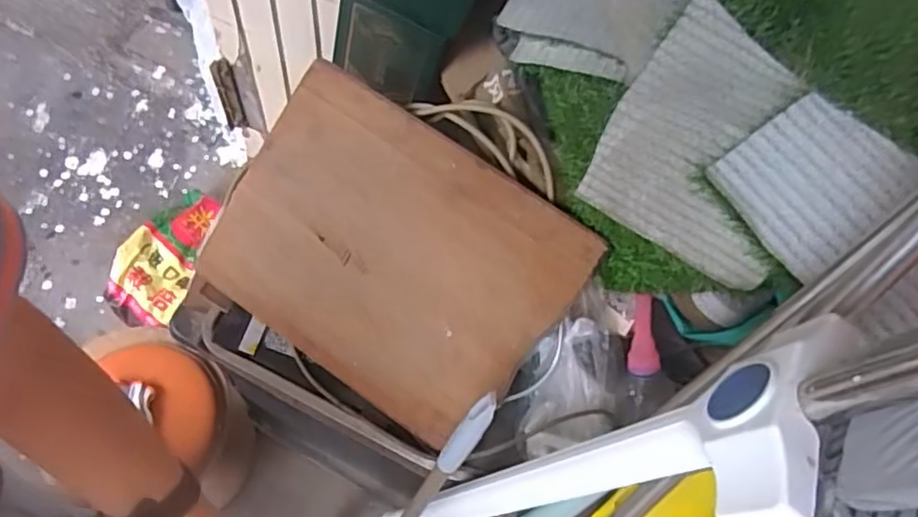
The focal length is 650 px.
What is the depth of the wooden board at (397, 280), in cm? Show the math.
Opposite edges: (242, 170), (529, 351)
Actual size ≈ 38.4 cm
Size in pixels = √((529 − 242)² + (351 − 170)²) = 339 px
Depth = focal length × actual size / size in pixels = 650 × 38.4 / 339 = 73.6 cm
